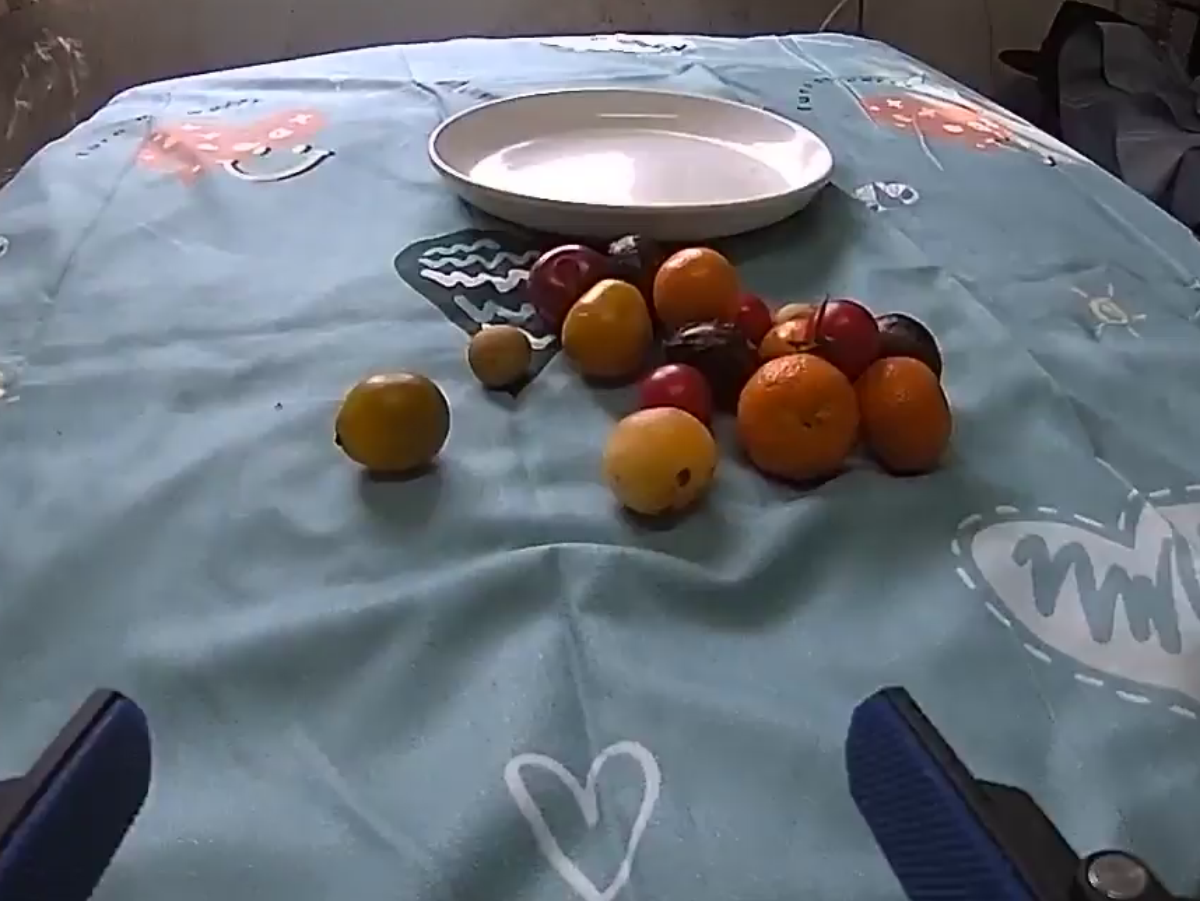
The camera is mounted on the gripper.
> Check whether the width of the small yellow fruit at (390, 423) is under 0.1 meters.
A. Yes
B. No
A. Yes
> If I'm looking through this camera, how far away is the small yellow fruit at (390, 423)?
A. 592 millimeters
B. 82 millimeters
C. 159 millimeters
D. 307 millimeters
D. 307 millimeters
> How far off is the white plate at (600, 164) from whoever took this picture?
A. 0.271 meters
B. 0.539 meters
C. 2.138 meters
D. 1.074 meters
B. 0.539 meters
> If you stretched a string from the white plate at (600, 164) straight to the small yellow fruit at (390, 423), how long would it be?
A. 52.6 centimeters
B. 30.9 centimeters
B. 30.9 centimeters
